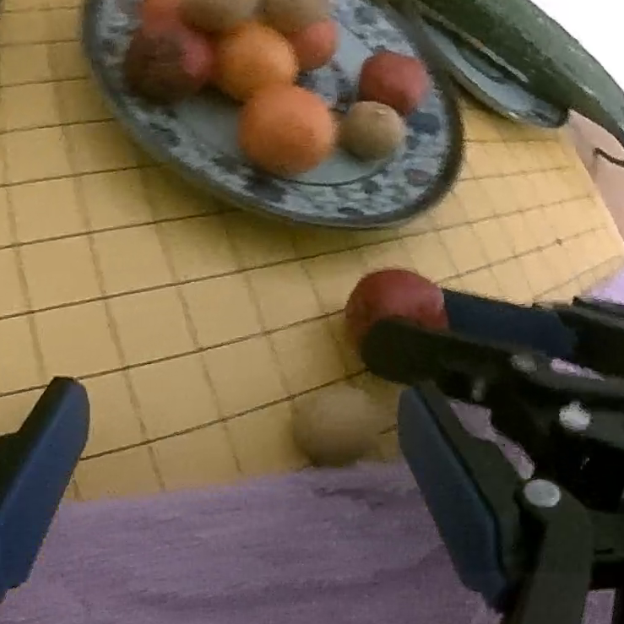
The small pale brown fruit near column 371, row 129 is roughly 2.4 cm across.
